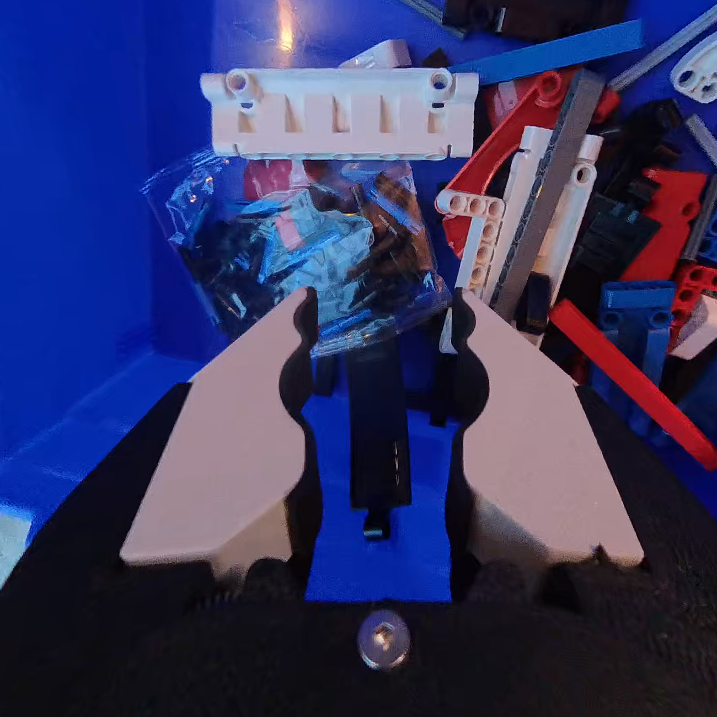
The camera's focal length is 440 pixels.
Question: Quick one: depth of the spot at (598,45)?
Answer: About 127 millimeters.

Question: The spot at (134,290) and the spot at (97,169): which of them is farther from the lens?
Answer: The spot at (134,290).

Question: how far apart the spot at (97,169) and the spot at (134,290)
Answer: About 54 millimeters.

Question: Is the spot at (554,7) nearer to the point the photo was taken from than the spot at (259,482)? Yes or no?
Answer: No.

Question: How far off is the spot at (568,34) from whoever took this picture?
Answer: About 136 millimeters.

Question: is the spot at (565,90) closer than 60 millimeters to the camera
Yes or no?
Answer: No.

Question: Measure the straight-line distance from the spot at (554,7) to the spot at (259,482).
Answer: About 165 millimeters.

